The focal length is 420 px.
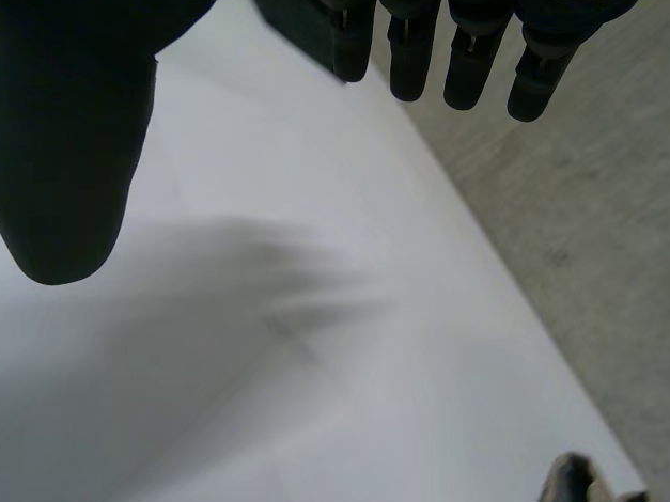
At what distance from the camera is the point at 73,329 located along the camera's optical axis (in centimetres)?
14.8

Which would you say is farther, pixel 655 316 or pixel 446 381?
pixel 655 316

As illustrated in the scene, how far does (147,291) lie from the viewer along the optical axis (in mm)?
178

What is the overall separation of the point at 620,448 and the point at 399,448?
48.1 centimetres

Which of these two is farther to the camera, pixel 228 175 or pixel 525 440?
pixel 525 440

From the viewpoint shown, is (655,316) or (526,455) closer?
(526,455)

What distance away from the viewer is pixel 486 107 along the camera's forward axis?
67.2cm

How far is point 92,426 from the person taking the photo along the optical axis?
0.135m

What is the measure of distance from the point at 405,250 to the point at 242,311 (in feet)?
0.707

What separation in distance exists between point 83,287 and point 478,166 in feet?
2.073

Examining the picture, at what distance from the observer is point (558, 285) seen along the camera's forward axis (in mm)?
603

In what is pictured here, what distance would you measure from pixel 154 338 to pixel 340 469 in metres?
0.105

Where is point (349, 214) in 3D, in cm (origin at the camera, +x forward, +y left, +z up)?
(35.1, -1.2, 3.1)

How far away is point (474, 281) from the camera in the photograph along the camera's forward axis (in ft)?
1.601

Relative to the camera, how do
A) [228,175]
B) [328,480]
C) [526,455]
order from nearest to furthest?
[328,480] < [228,175] < [526,455]

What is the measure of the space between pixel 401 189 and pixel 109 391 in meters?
0.388

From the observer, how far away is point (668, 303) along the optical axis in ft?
1.728

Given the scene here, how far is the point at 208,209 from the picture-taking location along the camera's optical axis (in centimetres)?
23.4

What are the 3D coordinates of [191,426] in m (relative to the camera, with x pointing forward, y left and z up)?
(0.158, 0.054, -0.066)

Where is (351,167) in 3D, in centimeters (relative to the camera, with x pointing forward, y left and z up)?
(41.1, -1.6, 8.2)

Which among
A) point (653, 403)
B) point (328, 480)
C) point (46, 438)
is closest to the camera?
point (46, 438)

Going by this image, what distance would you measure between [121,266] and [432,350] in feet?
0.755

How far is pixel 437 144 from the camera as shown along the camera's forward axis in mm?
723
